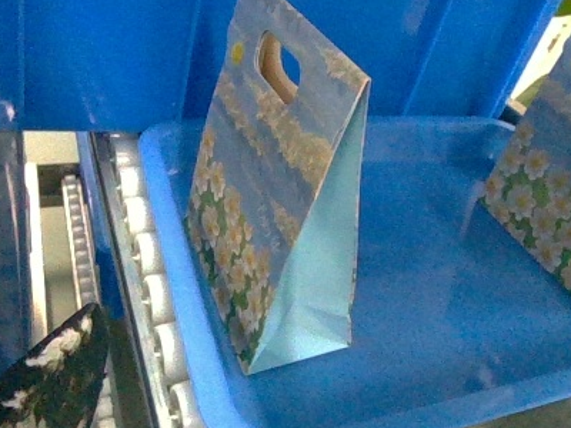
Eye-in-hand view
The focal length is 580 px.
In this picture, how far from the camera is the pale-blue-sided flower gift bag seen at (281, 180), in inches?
9.6 inches.
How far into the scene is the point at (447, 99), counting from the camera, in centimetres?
51.3 centimetres.
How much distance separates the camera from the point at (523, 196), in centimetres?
39.9 centimetres.
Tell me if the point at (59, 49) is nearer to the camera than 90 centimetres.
Yes.
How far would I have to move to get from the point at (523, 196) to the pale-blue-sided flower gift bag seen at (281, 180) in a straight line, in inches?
9.0 inches.
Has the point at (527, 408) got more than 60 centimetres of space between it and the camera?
No.
